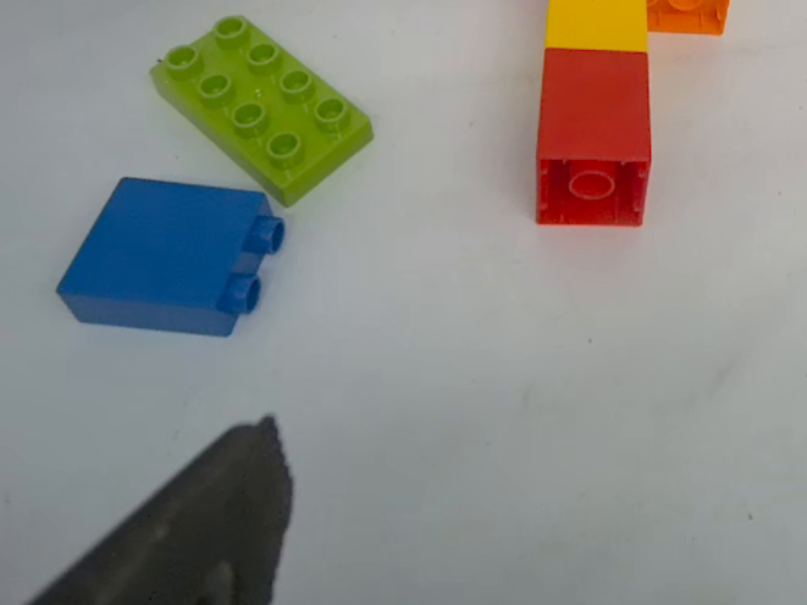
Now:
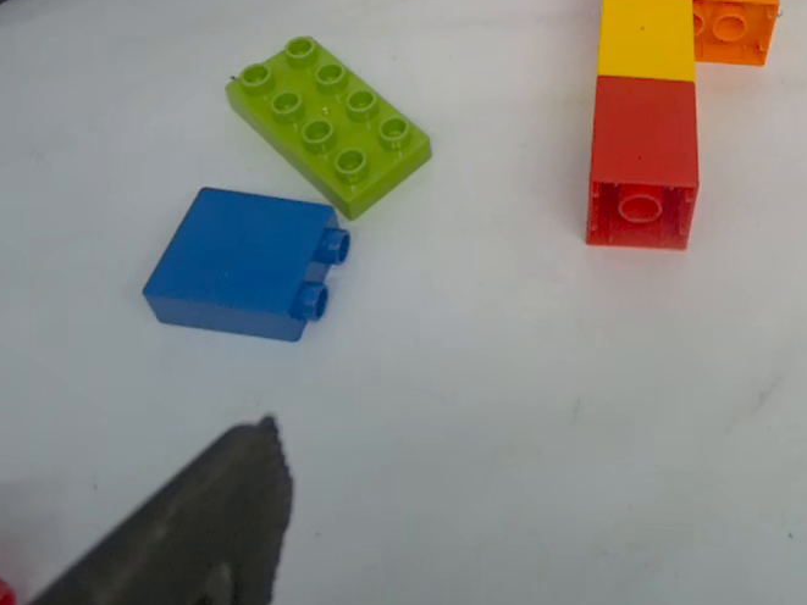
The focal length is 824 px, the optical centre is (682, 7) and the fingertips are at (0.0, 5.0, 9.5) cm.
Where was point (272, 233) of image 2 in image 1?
[199, 223]
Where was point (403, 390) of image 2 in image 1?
[342, 384]
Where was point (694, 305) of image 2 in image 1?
[649, 283]
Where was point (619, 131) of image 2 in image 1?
[568, 105]
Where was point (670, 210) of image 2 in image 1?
[623, 186]
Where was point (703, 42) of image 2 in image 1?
[657, 11]
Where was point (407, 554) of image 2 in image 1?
[348, 556]
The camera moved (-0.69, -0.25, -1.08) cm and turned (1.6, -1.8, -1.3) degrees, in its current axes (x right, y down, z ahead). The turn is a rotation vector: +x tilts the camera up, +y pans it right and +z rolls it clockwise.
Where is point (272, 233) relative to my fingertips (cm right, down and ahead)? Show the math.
In image 1: (199, 223)
Lens distortion: small
Corrected for the turn = (199, 223) rotated by (-1.6, 1.8, 1.3) degrees = (225, 233)
Disparity in x = 225 - 272 = -47 px
Pixels from centre = 225 - 682 = -457 px
Depth = (focal length * move right - pixels from centre * move ahead) / disparity = (824 * (-0.69) - (-457) * (-1.08)) / (-47) = (-568.56 - 493.56) / (-47) = -1062.12 / (-47) = 22.6 cm
Right of the camera ~ -11.3 cm
Down from the camera ~ 5.8 cm
From the fingertips = (right, down, depth) - fingertips = (-11.3, 5.8, 22.6) - (0.0, 5.0, 9.5) = (-11.3, 0.8, 13.1) cm
If I closed now, would that point be between the fingertips? no
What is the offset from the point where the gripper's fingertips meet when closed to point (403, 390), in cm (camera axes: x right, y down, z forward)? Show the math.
In image 1: (342, 384)
Lens distortion: small
Corrected for the turn = (342, 384) rotated by (-1.6, 1.8, 1.3) degrees = (359, 400)
Disparity in x = 359 - 403 = -44 px
Pixels from centre = 359 - 682 = -323 px
Depth = (focal length * move right - pixels from centre * move ahead) / disparity = (824 * (-0.69) - (-323) * (-1.08)) / (-44) = (-568.56 - 348.84) / (-44) = -917.4 / (-44) = 20.8 cm
Right of the camera ~ -7.1 cm
Down from the camera ~ 9.2 cm
From the fingertips = (right, down, depth) - fingertips = (-7.1, 9.2, 20.8) - (0.0, 5.0, 9.5) = (-7.1, 4.2, 11.3) cm
If I closed now, would that point be between the fingertips? no
